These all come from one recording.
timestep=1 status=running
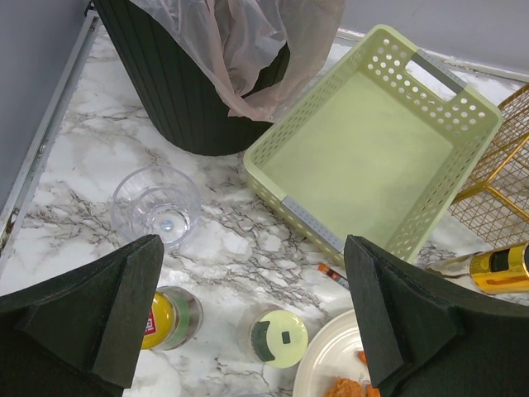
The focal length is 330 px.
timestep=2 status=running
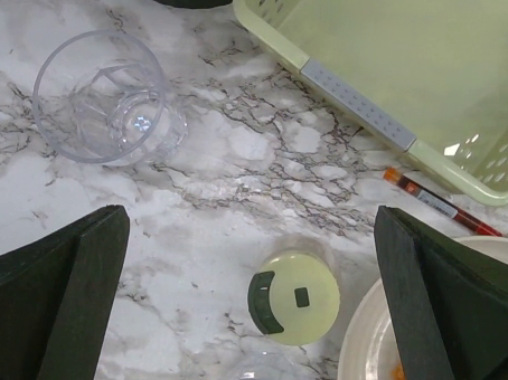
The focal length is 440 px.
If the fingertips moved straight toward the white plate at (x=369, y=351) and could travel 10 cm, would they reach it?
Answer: No
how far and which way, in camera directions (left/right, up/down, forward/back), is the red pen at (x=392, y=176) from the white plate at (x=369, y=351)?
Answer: Right by 2.1 cm, up by 12.4 cm, forward by 2.0 cm
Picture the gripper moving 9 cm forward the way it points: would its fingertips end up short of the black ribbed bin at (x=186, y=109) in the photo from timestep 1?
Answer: Yes
